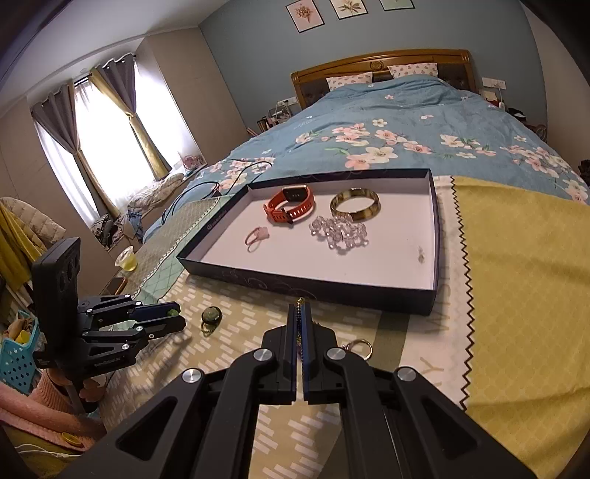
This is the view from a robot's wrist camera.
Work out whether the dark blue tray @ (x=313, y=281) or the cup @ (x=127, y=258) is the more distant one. the cup
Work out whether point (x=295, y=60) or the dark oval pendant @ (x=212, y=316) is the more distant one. point (x=295, y=60)
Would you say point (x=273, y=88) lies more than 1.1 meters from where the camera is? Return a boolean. true
